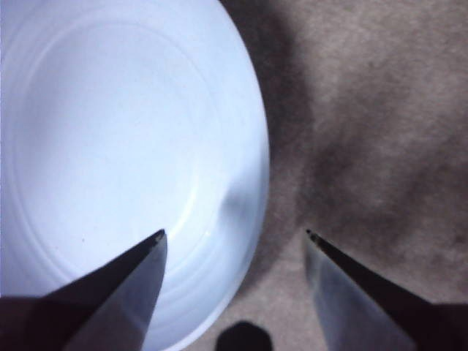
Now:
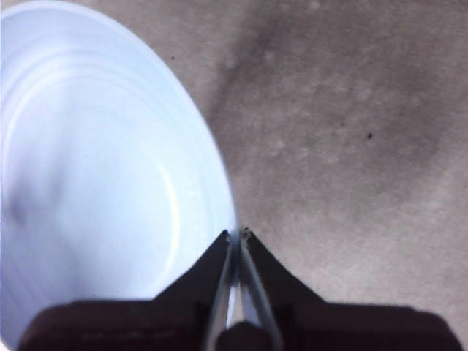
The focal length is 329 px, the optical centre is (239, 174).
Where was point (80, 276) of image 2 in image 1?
out of view
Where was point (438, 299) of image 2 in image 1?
out of view
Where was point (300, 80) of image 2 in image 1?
[369, 123]
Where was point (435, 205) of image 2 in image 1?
out of view
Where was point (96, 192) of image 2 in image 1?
out of view
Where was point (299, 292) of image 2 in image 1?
on the gripper
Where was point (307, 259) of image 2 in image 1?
out of view
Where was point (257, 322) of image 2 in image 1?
on the gripper
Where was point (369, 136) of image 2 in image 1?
out of view
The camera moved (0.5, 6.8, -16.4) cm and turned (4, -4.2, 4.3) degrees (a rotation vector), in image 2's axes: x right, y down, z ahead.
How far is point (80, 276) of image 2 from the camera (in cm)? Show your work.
Same point in image 1: out of view, so can't triangulate
Depth by eye: about 18.8 cm
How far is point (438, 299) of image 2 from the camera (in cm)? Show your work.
Same point in image 1: out of view, so can't triangulate
Depth by eye: about 25.1 cm
